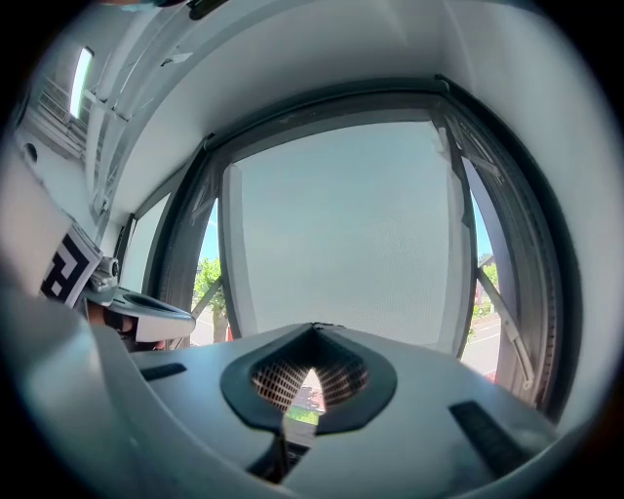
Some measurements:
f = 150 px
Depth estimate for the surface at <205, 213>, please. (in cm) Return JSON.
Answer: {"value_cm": 46.2}
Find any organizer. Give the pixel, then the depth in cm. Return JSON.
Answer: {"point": null, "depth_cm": null}
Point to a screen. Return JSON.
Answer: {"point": [342, 234]}
